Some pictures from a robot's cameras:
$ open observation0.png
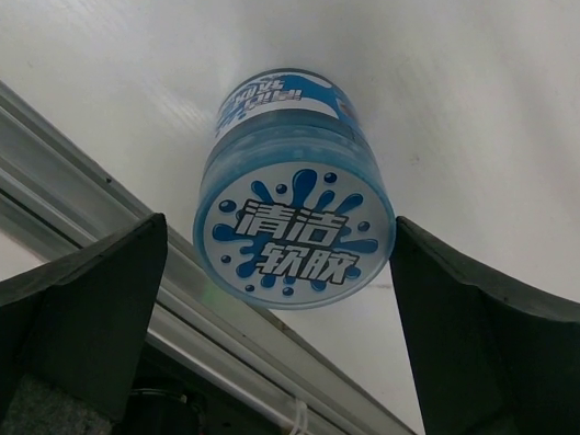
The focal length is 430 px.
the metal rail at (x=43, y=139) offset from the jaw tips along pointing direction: 5.1 cm
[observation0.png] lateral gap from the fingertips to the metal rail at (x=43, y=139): left: 10.6 cm
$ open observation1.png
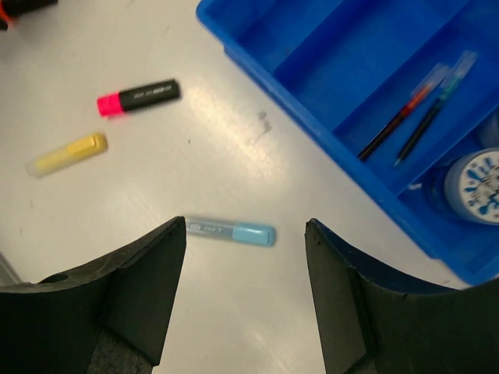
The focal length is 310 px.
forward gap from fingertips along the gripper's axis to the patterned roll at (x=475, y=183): 8.1 cm
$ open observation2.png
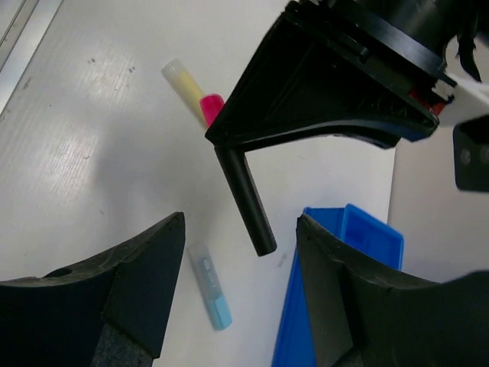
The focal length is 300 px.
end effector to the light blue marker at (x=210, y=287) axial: 5.8 cm
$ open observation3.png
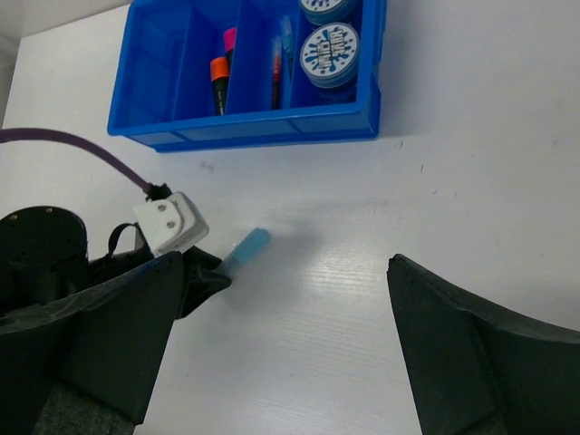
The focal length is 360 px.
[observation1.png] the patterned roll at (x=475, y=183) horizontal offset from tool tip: right: 18.5 cm
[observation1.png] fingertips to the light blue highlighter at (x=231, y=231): 20.3 cm
